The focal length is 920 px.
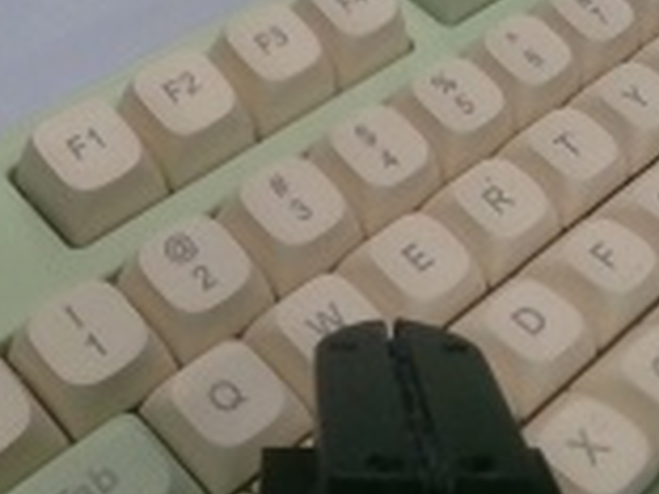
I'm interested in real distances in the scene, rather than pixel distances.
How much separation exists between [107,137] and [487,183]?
0.062 meters

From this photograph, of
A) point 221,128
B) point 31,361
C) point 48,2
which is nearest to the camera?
point 31,361

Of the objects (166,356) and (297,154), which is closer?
(166,356)

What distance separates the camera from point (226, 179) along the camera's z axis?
15.2cm

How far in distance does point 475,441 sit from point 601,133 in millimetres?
98

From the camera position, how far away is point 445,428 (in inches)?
3.14

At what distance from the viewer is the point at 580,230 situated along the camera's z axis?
0.151m

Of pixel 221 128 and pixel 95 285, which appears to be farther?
pixel 221 128

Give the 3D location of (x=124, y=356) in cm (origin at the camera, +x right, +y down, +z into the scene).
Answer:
(-2.8, 1.5, 12.4)

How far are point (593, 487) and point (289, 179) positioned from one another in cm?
6.4

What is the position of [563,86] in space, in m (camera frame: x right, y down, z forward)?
(0.042, -0.028, 0.171)

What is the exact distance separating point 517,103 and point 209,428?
0.274 feet

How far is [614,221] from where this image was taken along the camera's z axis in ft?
0.507

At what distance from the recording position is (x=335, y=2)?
0.169 meters

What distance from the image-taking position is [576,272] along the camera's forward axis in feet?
0.473

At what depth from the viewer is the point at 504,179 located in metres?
0.155

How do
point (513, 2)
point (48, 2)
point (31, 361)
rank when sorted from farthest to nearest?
point (48, 2), point (513, 2), point (31, 361)

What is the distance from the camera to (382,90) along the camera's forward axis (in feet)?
0.556

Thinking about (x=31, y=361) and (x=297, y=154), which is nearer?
(x=31, y=361)

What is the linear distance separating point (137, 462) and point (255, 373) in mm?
21

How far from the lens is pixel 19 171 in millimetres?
148

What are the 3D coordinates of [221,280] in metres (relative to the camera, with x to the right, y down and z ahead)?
(-0.016, 0.005, 0.133)
